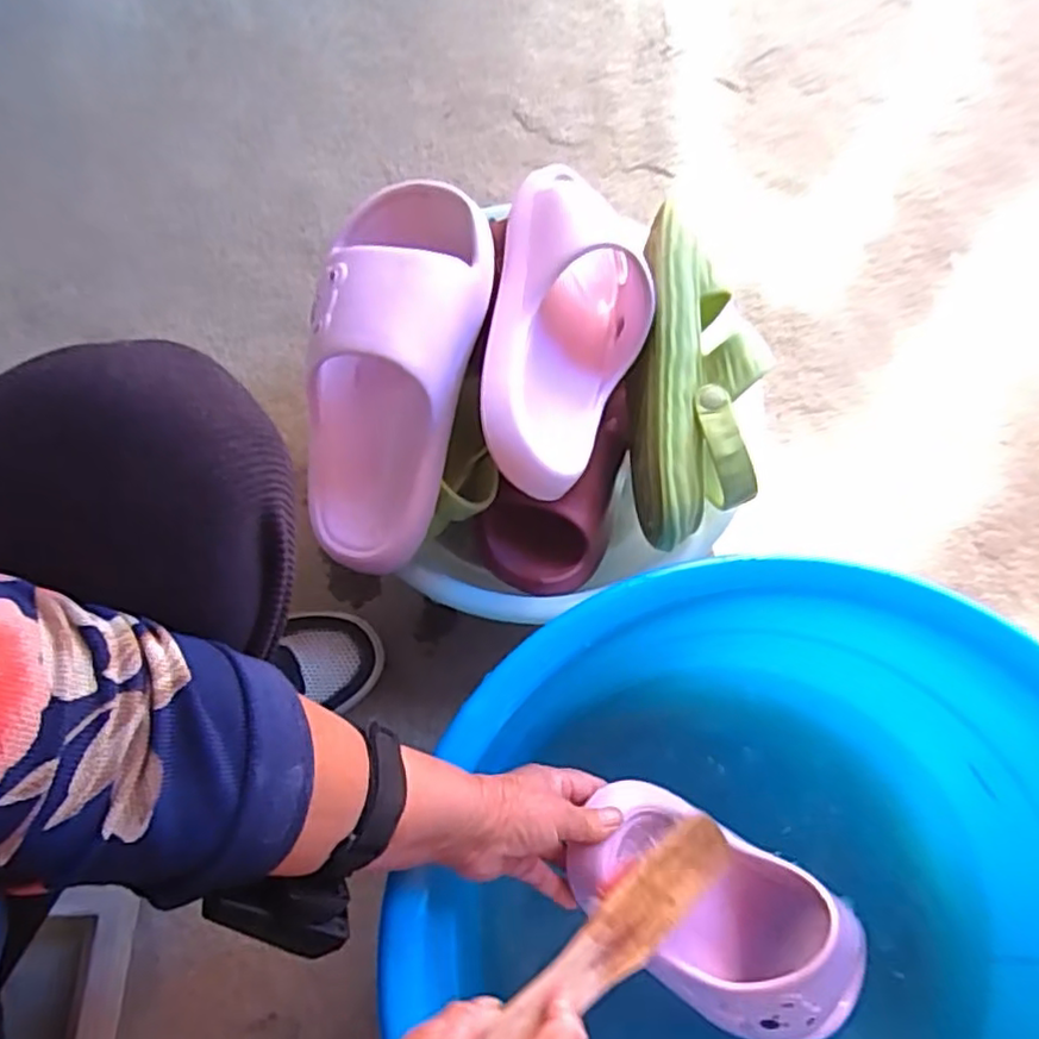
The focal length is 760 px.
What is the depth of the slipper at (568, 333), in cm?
51.5
